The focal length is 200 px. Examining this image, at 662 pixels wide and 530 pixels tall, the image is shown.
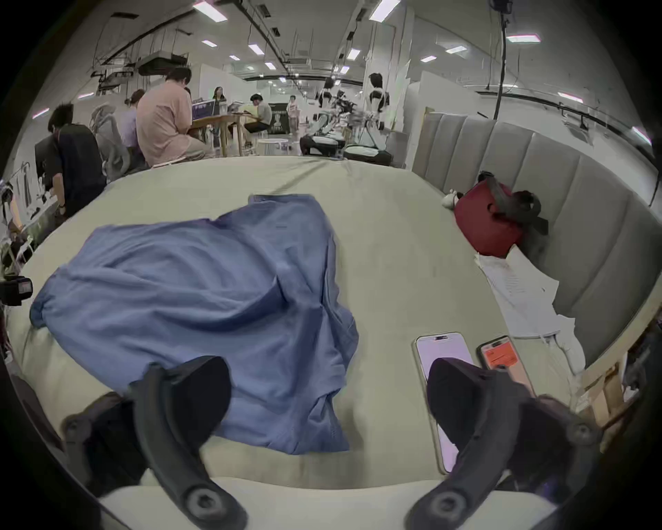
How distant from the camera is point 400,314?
0.742 feet

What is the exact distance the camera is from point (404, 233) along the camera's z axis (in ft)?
1.25

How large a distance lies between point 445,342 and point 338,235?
0.24 metres

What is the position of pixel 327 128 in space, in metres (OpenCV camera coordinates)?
(-0.069, -2.528, 3.072)

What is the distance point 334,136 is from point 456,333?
3.94 metres

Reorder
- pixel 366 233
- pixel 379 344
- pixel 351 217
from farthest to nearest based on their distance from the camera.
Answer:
1. pixel 351 217
2. pixel 366 233
3. pixel 379 344

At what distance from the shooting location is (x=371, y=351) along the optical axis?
187 millimetres

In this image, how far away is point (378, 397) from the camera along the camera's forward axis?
0.494ft

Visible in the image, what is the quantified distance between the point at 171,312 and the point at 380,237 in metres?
0.35

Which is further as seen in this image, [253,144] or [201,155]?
[253,144]

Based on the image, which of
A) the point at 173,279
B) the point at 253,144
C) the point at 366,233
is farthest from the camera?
the point at 253,144

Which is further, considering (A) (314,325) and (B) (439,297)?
(B) (439,297)

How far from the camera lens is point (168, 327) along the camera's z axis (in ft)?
0.58

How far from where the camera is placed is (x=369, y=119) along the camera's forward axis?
2210 millimetres

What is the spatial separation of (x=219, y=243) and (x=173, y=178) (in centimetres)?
61.6

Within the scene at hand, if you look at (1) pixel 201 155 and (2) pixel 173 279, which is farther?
(1) pixel 201 155

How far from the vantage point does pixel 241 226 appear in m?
0.31

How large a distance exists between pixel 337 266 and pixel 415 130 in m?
3.06

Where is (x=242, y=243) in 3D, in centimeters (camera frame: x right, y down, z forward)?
(-13.2, -3.3, 27.3)

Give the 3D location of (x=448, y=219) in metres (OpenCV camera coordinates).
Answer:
(0.329, -0.130, 0.482)

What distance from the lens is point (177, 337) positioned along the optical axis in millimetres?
173

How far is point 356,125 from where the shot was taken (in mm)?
2943

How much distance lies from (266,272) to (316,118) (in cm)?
381.5
